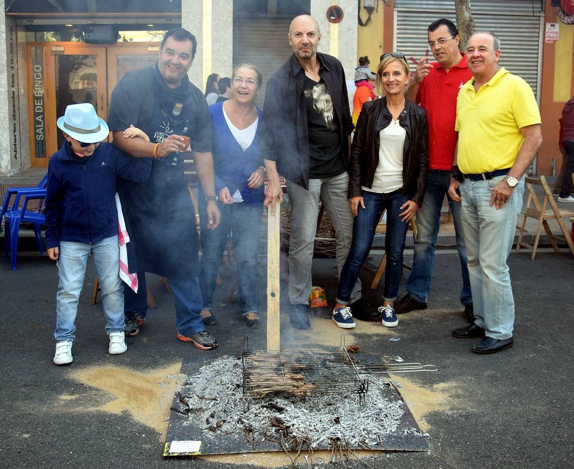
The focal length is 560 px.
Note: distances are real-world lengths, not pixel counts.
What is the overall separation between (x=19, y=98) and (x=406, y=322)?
1045 cm

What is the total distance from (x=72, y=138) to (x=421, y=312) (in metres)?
3.01

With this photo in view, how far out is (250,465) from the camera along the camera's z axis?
2.56 metres

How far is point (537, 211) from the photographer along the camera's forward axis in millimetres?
6746

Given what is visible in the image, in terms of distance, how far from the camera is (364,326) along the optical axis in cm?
438

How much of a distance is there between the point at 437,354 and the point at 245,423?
5.29 ft

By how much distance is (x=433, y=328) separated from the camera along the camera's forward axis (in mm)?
4344

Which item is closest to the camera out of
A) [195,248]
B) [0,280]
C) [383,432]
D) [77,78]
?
[383,432]

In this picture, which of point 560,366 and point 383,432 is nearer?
point 383,432

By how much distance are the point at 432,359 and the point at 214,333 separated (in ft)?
5.16

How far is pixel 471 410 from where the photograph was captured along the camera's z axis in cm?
306

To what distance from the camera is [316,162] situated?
4109 mm

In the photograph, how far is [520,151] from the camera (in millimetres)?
3582

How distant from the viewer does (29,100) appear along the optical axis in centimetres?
1209

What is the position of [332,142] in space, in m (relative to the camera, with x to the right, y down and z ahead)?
(0.33, -0.68, 4.13)

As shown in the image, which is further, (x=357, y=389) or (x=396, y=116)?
(x=396, y=116)

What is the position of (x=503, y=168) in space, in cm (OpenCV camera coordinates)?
(143, -43, 371)

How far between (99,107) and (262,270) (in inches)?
310

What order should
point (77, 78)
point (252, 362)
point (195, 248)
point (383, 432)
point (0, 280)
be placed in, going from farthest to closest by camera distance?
point (77, 78) → point (0, 280) → point (195, 248) → point (252, 362) → point (383, 432)

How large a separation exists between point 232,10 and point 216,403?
32.0 feet

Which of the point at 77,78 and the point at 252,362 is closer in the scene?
the point at 252,362

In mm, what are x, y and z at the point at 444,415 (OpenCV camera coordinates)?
(841, 966, 3004)

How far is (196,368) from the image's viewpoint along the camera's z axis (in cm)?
348
